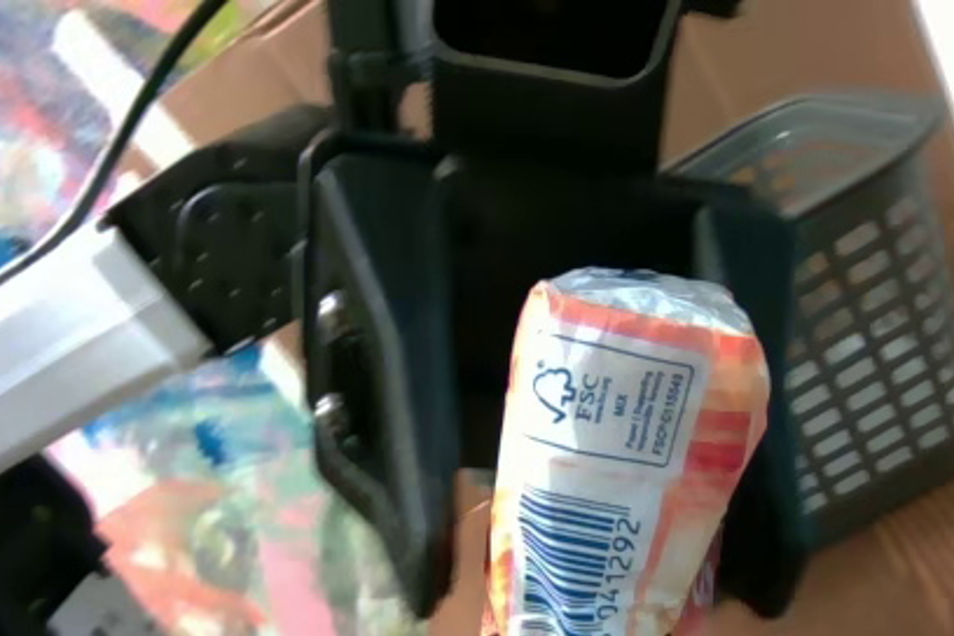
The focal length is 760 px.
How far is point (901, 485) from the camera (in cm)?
59.6
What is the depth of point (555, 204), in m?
0.149
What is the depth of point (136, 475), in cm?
100.1
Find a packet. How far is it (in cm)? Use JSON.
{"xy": [634, 417], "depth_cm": 7.2}
